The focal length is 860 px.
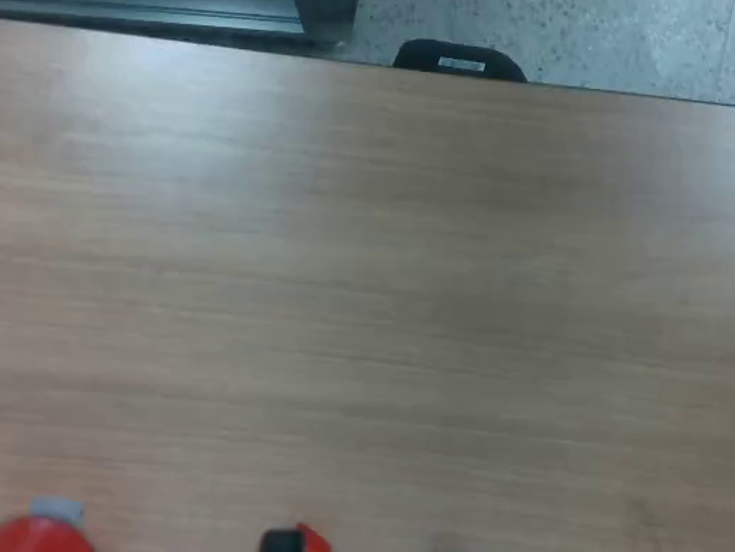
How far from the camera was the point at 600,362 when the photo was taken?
0.55m

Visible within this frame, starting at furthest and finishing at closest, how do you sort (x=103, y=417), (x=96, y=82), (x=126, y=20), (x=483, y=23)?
1. (x=483, y=23)
2. (x=126, y=20)
3. (x=103, y=417)
4. (x=96, y=82)

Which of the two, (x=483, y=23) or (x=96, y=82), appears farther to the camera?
(x=483, y=23)

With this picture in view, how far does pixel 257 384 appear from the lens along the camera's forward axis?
21.57 inches

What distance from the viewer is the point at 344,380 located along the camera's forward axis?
21.63 inches

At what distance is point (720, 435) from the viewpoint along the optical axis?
0.56 m

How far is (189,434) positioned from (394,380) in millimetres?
134

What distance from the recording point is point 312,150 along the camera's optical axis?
1.721ft

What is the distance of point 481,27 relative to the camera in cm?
120.3

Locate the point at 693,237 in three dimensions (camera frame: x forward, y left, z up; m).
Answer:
(0.541, -0.204, 0.024)

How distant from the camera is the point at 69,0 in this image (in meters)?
1.02

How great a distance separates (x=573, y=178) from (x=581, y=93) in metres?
0.05

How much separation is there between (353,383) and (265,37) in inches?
26.92

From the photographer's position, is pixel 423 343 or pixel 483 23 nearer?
pixel 423 343

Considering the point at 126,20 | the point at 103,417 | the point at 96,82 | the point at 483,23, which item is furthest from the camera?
the point at 483,23

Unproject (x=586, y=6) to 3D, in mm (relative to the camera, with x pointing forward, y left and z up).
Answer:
(1203, -306, 377)

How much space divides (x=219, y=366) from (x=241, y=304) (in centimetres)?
4.2

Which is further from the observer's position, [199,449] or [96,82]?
[199,449]

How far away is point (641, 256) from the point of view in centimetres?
54.2

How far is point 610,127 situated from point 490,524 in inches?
10.44

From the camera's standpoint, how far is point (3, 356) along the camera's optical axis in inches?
21.24

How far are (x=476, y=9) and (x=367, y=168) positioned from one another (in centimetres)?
75.3

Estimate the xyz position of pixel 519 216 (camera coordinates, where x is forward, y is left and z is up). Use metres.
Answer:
(0.535, -0.095, 0.037)
